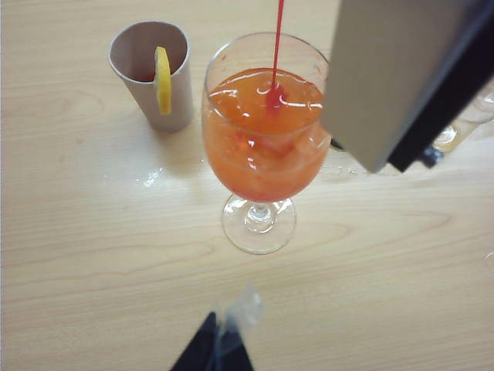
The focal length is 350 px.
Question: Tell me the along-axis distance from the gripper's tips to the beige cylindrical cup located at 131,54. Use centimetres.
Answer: 29.7

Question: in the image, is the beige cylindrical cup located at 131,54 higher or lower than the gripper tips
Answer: higher

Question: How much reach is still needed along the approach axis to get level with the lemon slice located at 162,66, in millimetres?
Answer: 221

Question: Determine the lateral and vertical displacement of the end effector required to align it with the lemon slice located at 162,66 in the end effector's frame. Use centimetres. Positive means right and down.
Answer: -6.4, -2.8

